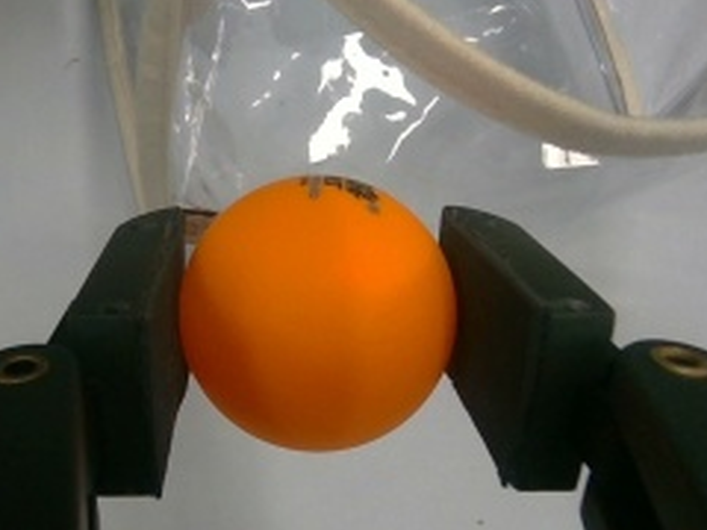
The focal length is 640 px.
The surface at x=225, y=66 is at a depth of 31.9 cm.
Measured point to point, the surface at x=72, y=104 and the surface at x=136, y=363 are 27.5 cm apart.
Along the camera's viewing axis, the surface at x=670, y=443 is 6.5 cm out.
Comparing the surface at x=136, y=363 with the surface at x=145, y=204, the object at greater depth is the surface at x=145, y=204.
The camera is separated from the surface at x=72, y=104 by 30.7 cm.
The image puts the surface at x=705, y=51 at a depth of 33.7 cm.
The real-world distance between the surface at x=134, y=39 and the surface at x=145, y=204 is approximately 9.0 cm.
